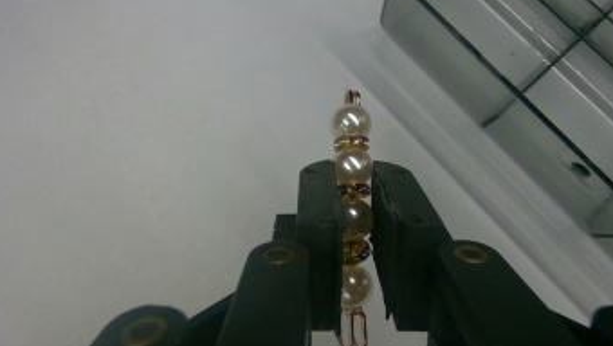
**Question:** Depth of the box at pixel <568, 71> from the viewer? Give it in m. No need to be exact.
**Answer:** 0.17 m.

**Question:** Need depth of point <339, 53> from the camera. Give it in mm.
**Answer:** 174 mm.

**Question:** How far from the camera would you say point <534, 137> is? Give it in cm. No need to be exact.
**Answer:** 15 cm.

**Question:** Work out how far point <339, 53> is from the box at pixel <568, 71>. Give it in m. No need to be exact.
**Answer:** 0.10 m.

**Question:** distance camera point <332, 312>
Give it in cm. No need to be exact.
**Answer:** 7 cm.

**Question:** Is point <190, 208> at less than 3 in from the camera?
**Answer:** No.

